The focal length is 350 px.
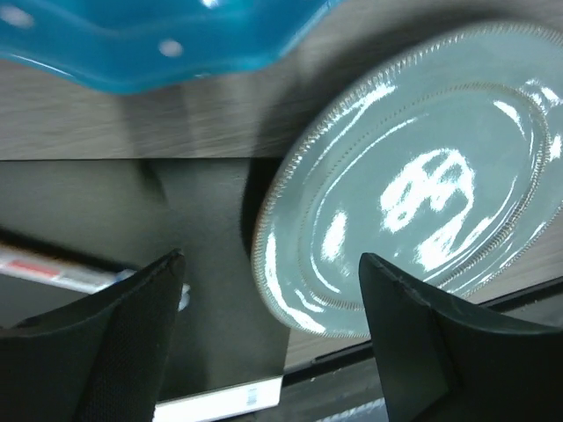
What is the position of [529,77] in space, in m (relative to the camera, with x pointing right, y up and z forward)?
(0.129, 0.070, 0.178)

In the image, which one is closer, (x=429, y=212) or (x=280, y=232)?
(x=280, y=232)

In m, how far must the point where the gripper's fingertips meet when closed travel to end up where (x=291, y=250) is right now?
0.04

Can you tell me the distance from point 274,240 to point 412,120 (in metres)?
0.09

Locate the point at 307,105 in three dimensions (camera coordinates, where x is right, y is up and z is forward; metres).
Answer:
(0.012, 0.050, 0.160)

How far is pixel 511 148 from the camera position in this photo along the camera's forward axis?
0.21 m

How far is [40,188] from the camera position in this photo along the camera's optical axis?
14.6cm

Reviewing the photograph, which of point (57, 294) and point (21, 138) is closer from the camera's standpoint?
point (21, 138)

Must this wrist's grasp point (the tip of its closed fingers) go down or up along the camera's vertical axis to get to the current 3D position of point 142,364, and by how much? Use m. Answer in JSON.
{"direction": "down", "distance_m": 0.025}

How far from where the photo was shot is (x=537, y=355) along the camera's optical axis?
0.164 ft

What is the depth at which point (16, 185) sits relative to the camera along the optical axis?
14.2cm

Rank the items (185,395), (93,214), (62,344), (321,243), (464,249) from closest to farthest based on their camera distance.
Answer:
(62,344), (93,214), (321,243), (464,249), (185,395)

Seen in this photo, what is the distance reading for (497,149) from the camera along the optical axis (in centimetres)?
20.6

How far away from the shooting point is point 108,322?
0.08 meters

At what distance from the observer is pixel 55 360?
2.35 inches

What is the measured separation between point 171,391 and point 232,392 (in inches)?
1.92

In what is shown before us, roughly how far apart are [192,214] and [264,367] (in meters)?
0.17

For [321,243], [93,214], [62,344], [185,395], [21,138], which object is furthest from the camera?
[185,395]

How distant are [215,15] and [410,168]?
128mm

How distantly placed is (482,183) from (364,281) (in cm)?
13.2

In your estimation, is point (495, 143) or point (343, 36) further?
point (495, 143)

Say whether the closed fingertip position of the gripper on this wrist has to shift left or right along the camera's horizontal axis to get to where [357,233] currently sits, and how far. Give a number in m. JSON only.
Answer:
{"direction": "right", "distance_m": 0.048}

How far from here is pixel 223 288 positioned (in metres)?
0.22

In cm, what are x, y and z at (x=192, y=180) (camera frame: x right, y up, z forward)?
(-4.3, 1.6, 16.6)

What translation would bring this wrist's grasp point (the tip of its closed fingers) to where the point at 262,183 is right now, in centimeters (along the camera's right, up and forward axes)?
(-0.7, 3.3, 2.9)

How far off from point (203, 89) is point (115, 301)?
92mm

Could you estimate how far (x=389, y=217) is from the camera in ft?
0.68
